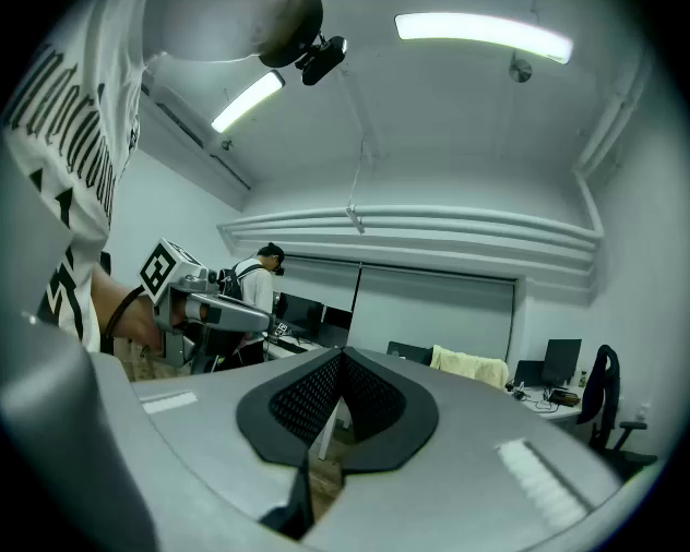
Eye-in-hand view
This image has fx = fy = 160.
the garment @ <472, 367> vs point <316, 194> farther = point <316, 194>
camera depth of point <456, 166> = 1.46m
